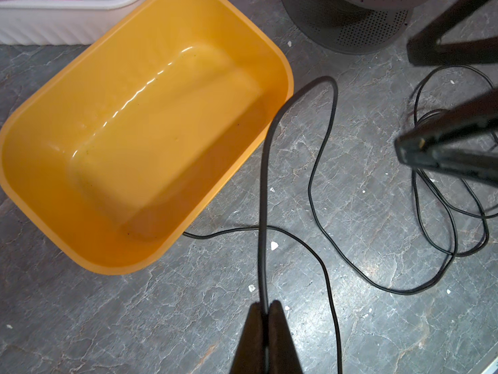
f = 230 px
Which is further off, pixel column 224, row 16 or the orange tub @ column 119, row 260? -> pixel column 224, row 16
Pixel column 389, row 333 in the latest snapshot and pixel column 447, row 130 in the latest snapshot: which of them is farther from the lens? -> pixel column 389, row 333 in the latest snapshot
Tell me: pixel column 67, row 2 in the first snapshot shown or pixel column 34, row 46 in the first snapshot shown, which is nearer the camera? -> pixel column 67, row 2 in the first snapshot shown
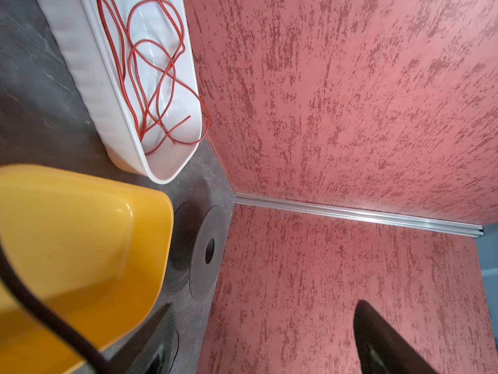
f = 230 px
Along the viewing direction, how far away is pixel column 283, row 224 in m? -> 0.930
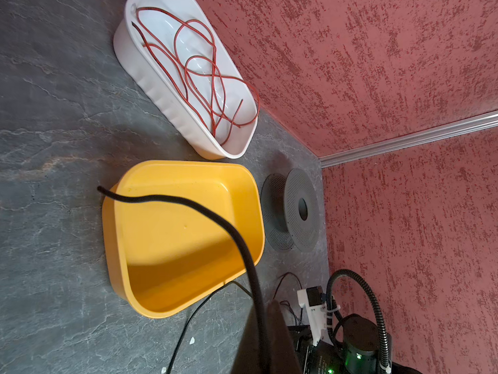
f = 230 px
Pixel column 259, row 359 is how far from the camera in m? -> 0.067
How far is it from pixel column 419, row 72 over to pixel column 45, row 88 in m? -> 0.678
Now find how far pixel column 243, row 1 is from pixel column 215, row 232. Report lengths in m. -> 0.372
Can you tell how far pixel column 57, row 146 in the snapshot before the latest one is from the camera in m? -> 0.247
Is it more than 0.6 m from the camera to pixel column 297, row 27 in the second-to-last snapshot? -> No.
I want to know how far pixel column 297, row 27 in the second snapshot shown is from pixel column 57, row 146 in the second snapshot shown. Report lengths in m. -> 0.330
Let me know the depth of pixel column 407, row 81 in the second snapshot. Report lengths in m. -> 0.350
